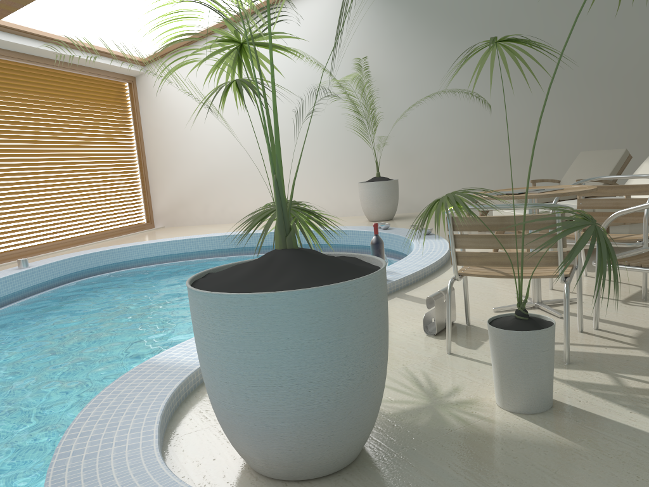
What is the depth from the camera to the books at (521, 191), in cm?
332.0
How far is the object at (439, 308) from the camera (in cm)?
319.4
